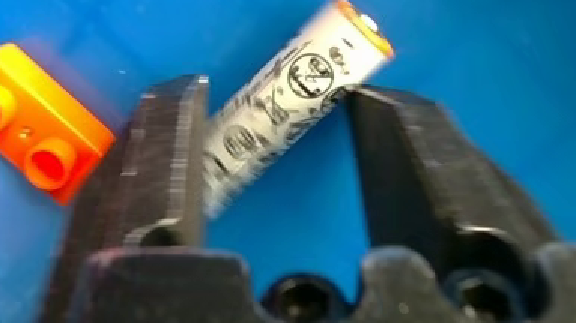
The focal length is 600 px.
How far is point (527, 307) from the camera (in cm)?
6.2
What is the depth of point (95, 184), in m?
0.08
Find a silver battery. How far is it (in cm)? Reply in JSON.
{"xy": [289, 98], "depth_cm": 11.3}
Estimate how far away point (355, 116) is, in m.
0.11
